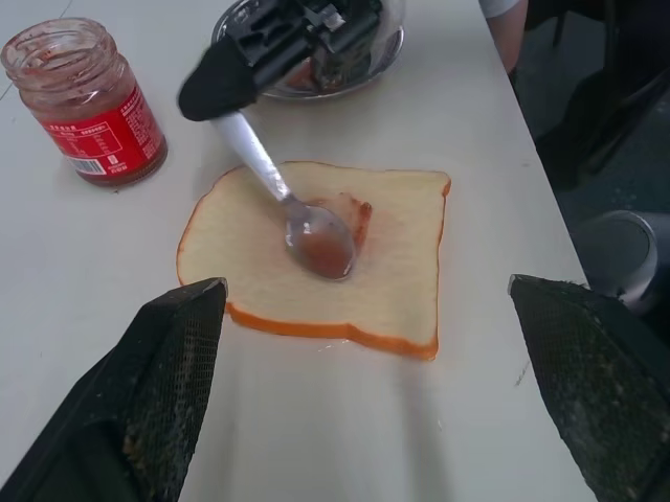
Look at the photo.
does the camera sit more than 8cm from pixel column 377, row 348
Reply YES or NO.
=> YES
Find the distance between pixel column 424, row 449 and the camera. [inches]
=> ~6.5in
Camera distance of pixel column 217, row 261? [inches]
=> ~8.2in
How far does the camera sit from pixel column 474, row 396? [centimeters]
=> ~17.5cm
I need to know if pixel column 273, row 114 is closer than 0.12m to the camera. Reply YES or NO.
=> NO
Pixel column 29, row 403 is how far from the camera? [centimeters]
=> ~18.6cm
